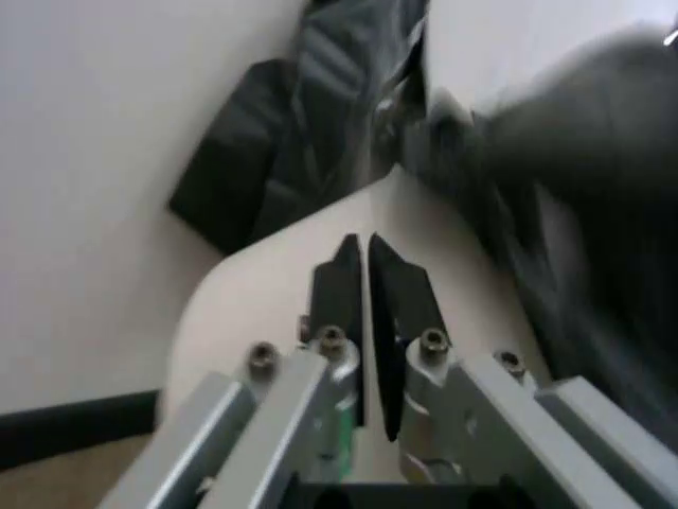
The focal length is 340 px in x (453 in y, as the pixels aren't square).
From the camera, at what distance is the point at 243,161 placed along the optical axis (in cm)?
34.7

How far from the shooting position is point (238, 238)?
36.1 centimetres

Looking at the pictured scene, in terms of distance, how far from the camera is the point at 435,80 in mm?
586

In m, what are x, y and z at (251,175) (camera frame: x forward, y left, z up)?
(0.352, 0.088, 0.064)

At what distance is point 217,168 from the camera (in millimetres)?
340

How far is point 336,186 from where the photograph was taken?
425mm

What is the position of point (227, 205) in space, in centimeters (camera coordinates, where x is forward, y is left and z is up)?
(35.1, 11.3, 4.1)

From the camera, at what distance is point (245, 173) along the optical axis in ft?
1.15

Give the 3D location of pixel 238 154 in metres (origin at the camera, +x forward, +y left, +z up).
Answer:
(0.345, 0.100, 0.079)

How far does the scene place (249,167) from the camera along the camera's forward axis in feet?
1.15

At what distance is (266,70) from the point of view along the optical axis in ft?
1.18

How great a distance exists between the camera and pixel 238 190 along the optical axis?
35.1 cm
